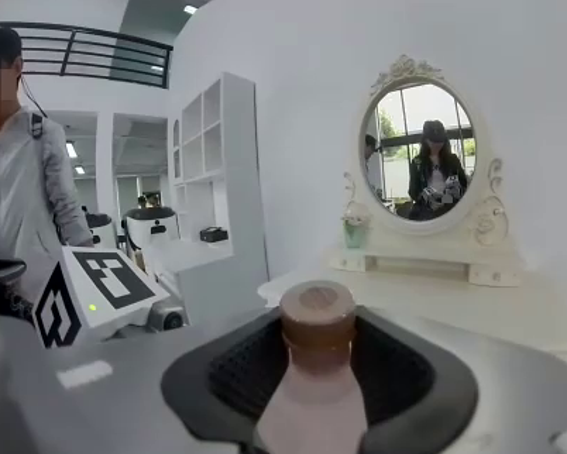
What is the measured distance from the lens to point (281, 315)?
0.10 m

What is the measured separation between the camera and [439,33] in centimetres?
46.6

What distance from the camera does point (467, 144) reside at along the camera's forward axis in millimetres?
530

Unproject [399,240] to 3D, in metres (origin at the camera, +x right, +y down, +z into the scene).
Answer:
(0.452, 0.060, 0.759)

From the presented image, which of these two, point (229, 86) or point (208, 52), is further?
point (208, 52)

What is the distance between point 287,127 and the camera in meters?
1.13

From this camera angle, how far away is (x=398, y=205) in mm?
764

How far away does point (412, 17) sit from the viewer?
0.51 m

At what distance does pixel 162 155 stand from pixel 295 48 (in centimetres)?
388.9

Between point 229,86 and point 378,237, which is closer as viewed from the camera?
point 378,237

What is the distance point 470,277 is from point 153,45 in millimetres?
4674

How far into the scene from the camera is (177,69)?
2542mm

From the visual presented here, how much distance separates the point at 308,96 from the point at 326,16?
470 mm

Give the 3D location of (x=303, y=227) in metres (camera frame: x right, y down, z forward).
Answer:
(0.109, 0.005, 1.153)

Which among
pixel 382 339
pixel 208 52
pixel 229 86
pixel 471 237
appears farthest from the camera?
pixel 208 52

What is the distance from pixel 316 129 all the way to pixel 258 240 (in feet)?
2.58

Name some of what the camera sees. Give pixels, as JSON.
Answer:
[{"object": "container", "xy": [313, 422]}]

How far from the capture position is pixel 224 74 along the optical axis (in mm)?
1144
